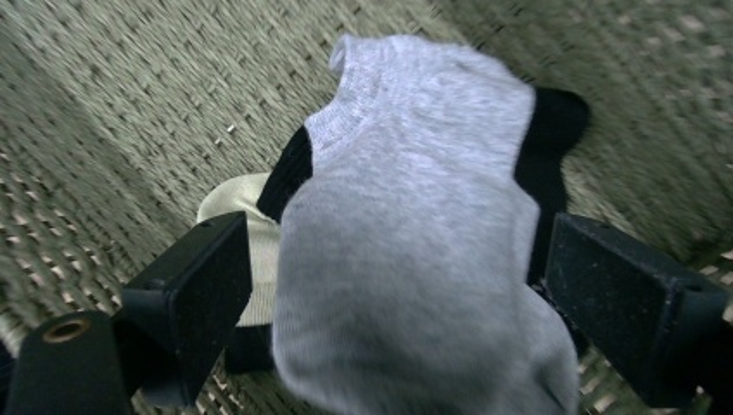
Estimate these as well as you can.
- The spot at pixel (600, 388) or the spot at pixel (199, 30): which one is nearer the camera?
- The spot at pixel (600, 388)
- what's the real distance the spot at pixel (168, 113) to the spot at pixel (199, 30)
Measure in mm.
- 44 millimetres
- How far does the spot at pixel (272, 95) lie from the point of view of this shot? Measure in mm.
- 184 millimetres
- Distance of the spot at pixel (87, 144) from the lens? Measure in mm.
- 198 millimetres
